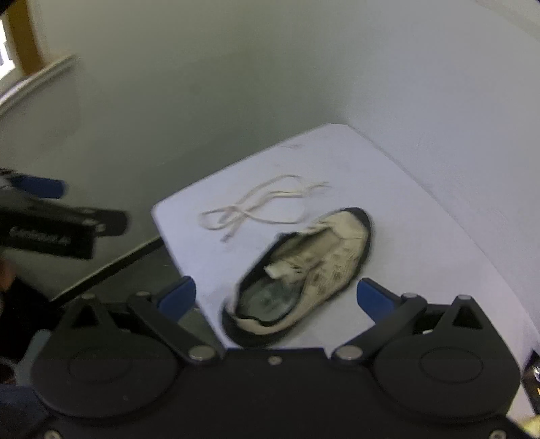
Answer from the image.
Q1. What is the distance between the beige shoe at <304, 267> and point <324, 309>, measured point to point? (in centimetres) Roughly is fine. Say it as you would aloud.
A1. eight centimetres

Q2. What distance is the beige shoe at <304, 267> from the camera at? (in centimetres) Roughly is fine. Say it as you would aloud.
A2. thirty centimetres

Q3. How far is point <344, 188> located from point <361, 249>? (in centimetres) Roughly is fine. Say it as you would aloud.
A3. sixteen centimetres

Q4. Which is farther out, point <321, 225> or point <375, 216>?
A4. point <375, 216>

Q5. If I drew a straight line from point <381, 158> to point <375, 216>, how long would it be? (in centimetres) Roughly is fine. Say it as you would aloud.
A5. seventeen centimetres

Q6. How much distance separates the camera from point <344, 188>? (in centimetres) Roughly is fine. Say it as you would aloud.
A6. forty-five centimetres

